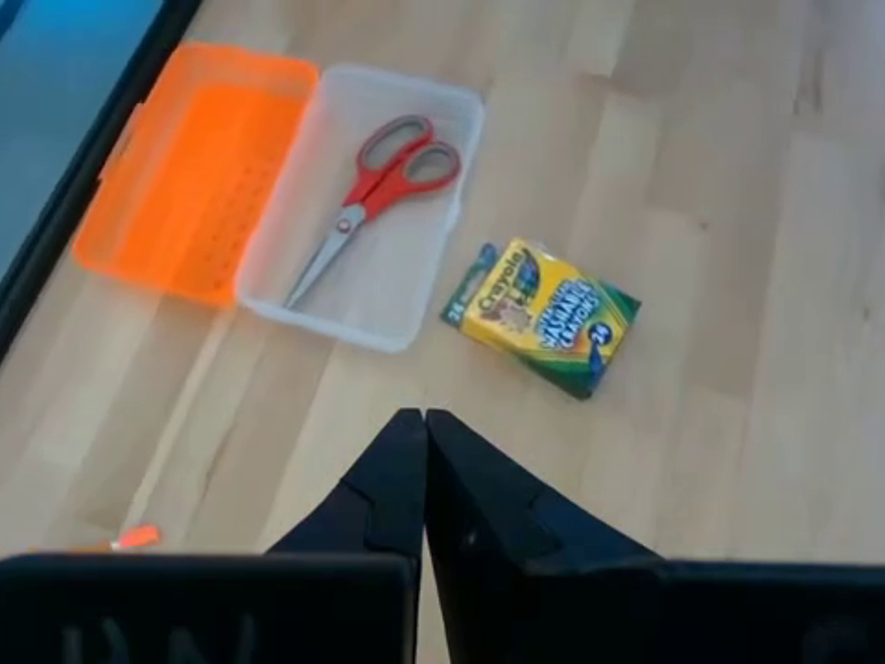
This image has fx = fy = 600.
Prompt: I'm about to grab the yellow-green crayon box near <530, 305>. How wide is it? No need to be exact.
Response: I'd put it at 7 cm.

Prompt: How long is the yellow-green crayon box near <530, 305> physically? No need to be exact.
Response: That's around 12 cm.

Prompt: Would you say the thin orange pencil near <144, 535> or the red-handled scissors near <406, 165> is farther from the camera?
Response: That would be the red-handled scissors.

